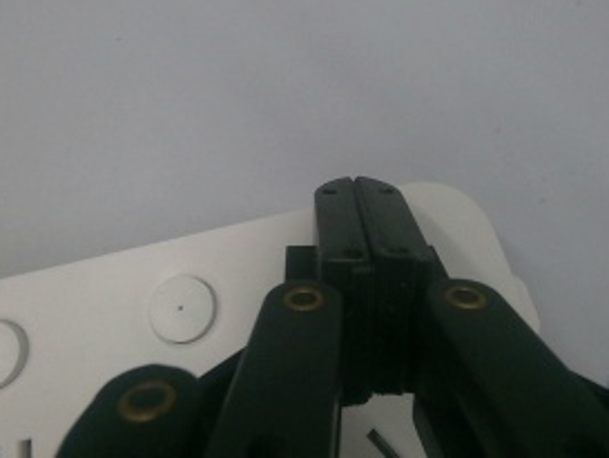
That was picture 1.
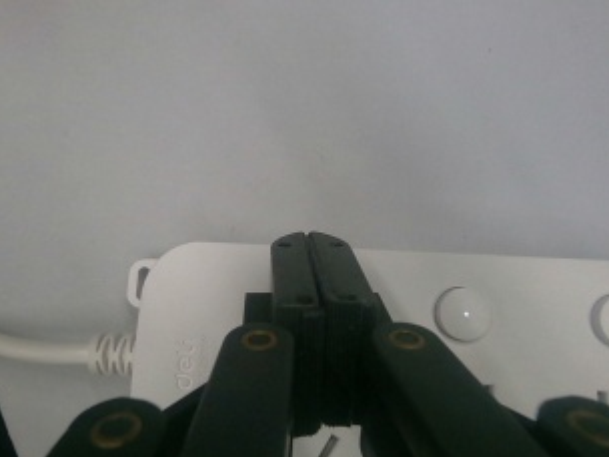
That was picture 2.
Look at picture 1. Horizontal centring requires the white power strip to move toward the right.
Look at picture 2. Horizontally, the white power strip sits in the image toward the right.
